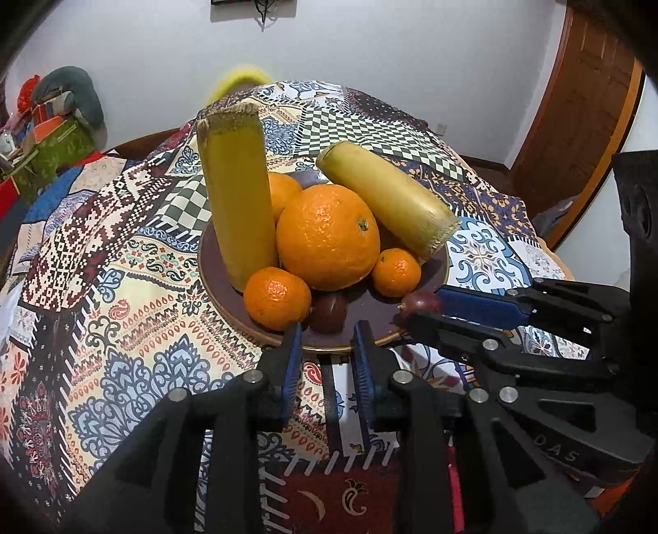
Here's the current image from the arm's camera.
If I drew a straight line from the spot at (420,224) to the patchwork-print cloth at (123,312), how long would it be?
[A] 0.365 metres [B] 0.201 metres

B

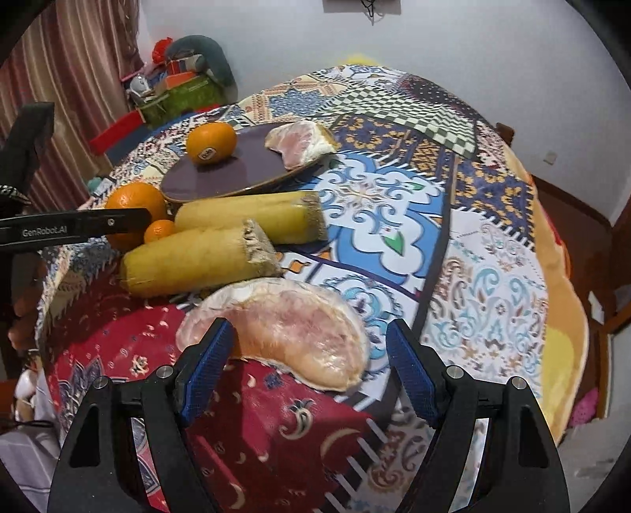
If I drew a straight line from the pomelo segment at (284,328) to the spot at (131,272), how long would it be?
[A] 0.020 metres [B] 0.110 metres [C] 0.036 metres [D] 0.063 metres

B

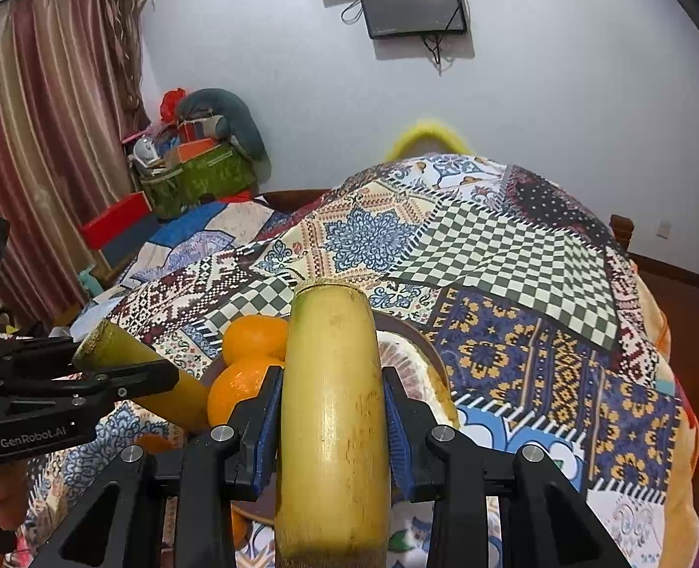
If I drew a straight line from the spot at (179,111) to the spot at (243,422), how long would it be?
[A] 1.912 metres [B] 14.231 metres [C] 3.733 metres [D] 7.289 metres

A

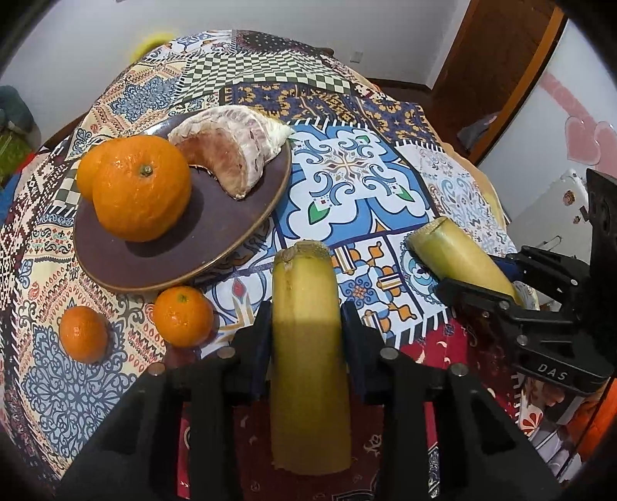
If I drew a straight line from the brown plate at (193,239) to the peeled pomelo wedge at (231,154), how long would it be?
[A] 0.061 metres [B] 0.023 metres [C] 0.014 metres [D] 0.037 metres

A

